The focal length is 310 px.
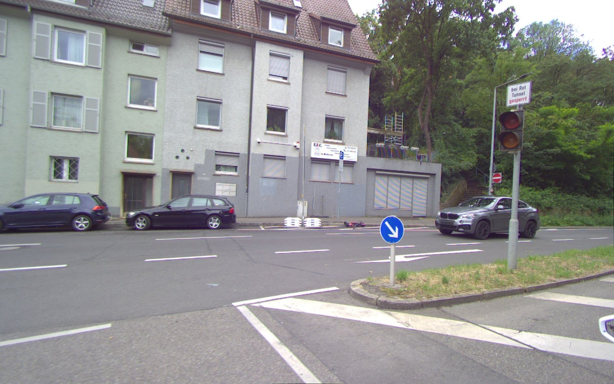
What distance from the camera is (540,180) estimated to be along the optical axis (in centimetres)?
2584

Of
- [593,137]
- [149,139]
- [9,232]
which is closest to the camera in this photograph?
[9,232]

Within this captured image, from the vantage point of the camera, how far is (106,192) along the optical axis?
1582cm

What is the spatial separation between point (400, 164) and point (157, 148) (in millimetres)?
15163

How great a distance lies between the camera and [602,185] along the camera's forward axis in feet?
95.0

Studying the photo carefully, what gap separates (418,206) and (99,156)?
19.6 meters

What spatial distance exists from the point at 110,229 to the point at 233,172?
23.7 ft

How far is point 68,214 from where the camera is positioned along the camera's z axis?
11.9 metres

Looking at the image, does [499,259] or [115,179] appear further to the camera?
[115,179]

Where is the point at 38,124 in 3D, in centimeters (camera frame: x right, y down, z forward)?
(-1241, -307, 1444)

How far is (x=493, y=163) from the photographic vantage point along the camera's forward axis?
24.9m

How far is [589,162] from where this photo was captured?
1088 inches

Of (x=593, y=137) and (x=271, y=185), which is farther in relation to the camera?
(x=593, y=137)

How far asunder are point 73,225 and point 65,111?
6.57 m

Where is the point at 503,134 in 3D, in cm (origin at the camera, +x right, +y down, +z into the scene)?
(388, -115, 628)

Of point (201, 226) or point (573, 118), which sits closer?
point (201, 226)

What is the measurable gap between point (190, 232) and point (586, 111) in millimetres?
35508

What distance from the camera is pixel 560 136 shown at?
25.5 meters

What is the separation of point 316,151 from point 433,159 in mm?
10585

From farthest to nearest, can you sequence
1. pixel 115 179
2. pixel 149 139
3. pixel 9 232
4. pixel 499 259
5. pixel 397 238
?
pixel 149 139 > pixel 115 179 > pixel 9 232 > pixel 499 259 > pixel 397 238

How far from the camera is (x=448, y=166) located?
88.2 feet

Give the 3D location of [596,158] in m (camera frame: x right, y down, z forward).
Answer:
(23.44, -2.82, 25.66)

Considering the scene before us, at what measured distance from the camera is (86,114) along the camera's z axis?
15.1 m
